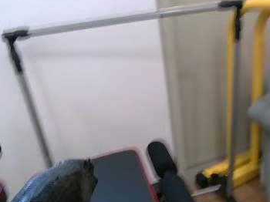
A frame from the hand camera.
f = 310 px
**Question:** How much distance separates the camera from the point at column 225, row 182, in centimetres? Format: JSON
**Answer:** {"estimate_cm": 118.5}

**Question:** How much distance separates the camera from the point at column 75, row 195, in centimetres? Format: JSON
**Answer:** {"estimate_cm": 8.6}

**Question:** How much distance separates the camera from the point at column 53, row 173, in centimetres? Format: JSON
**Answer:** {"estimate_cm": 8.5}

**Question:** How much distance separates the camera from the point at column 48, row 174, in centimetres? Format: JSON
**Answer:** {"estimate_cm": 8.4}

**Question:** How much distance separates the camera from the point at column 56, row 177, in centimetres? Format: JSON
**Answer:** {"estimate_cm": 8.2}

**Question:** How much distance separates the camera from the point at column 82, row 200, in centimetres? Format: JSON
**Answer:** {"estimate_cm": 9.2}

